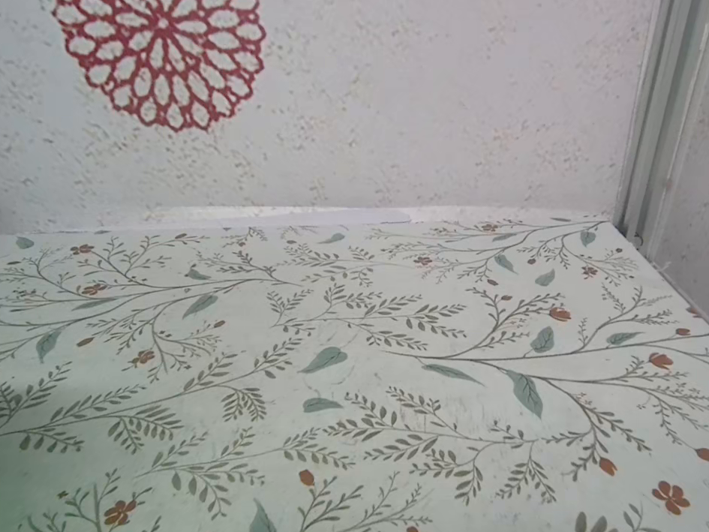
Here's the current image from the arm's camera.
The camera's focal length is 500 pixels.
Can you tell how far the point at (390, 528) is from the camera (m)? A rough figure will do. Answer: The camera is 0.23 meters from the point at (390, 528).
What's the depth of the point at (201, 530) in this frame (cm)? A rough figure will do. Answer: The point at (201, 530) sits about 24 centimeters away.
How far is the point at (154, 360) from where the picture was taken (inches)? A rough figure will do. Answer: Around 14 inches.
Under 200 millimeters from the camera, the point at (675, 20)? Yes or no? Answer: No
